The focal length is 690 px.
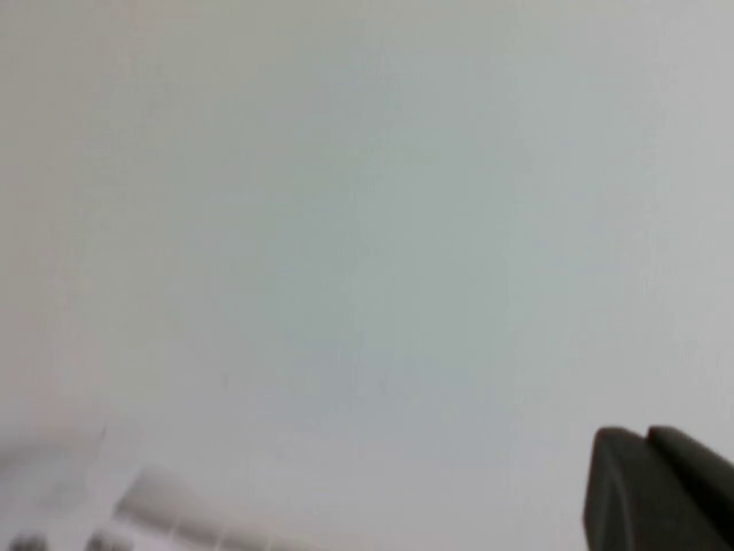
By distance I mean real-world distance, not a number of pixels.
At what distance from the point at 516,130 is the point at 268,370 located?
0.910 ft

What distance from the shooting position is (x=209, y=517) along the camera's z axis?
659mm

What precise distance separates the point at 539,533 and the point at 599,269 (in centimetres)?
24.2

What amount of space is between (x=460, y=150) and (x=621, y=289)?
6.27 inches

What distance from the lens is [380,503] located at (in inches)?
24.34

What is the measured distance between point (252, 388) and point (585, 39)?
1.229ft

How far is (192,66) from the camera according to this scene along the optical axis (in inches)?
20.37

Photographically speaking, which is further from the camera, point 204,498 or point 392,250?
point 204,498

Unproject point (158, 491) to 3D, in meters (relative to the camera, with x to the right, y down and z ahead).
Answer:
(-0.193, 0.189, 0.657)

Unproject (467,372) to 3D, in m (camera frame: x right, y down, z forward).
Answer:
(0.083, 0.066, 0.561)

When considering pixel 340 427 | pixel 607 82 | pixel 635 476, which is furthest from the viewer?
pixel 340 427

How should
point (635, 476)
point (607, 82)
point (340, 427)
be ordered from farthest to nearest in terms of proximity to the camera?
point (340, 427) → point (607, 82) → point (635, 476)

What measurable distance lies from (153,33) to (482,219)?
0.915 ft

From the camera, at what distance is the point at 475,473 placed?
59.2 centimetres

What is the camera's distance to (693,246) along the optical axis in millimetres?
505

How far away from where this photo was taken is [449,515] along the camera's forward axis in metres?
0.613

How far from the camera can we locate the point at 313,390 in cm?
58.8

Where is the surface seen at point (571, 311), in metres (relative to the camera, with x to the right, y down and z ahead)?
(0.159, 0.016, 0.535)

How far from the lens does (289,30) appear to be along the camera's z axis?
1.645 feet

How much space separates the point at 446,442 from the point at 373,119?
0.890ft

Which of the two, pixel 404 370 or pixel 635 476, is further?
pixel 404 370

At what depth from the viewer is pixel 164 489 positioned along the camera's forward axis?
65.4 centimetres
